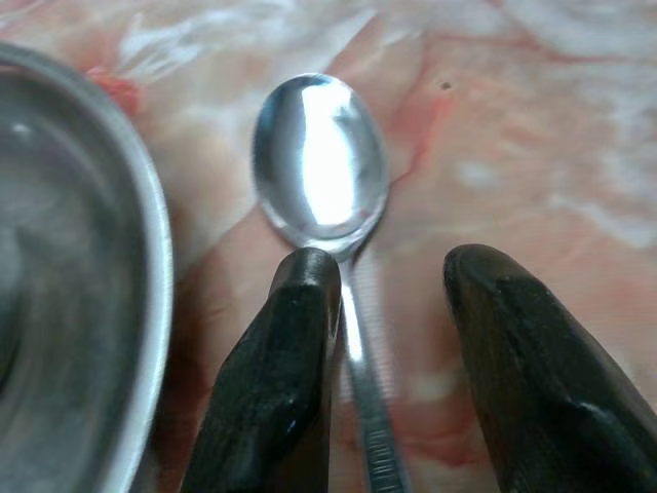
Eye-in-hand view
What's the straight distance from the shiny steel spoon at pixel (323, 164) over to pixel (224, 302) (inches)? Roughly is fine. 2 in
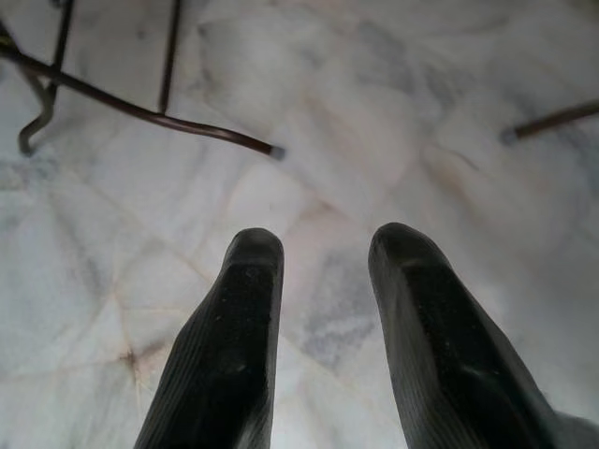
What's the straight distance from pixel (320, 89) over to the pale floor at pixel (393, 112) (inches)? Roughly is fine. 6 in
